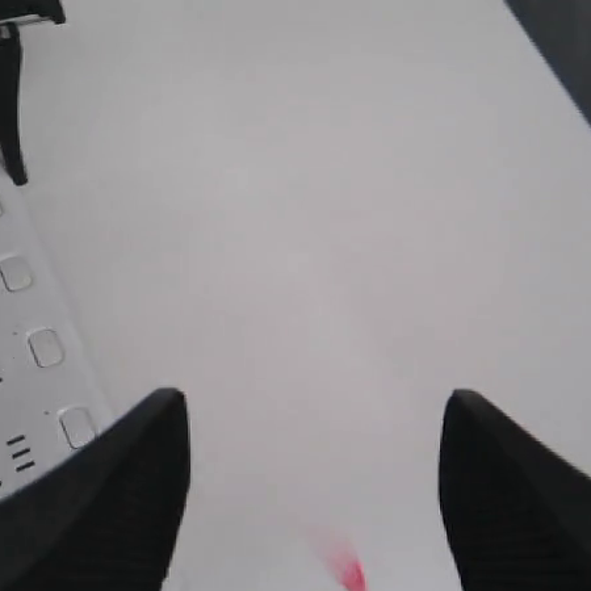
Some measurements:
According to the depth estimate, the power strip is 29.6 cm from the camera.
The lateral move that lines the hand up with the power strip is 13.3 cm to the left.
